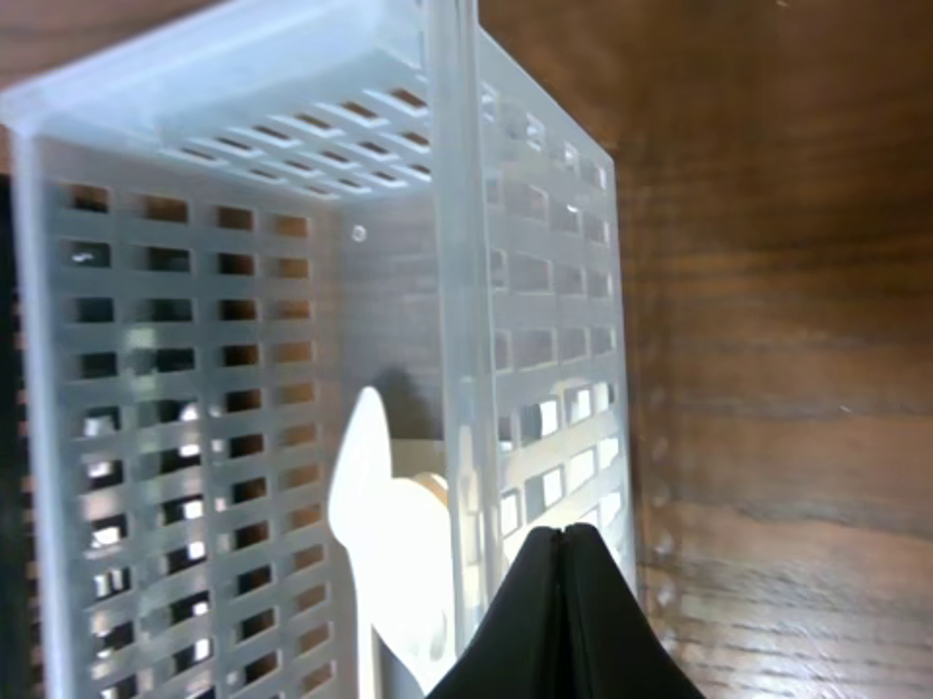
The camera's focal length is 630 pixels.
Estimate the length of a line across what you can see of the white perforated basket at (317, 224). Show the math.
Actual span ≈ 14.5 cm
Edges: (27, 371), (620, 319)
Apparent span = sqrt((620 - 27)^2 + (371 - 319)^2) = 595 px
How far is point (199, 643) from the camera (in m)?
0.18
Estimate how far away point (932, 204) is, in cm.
14.0
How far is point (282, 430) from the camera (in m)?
0.20
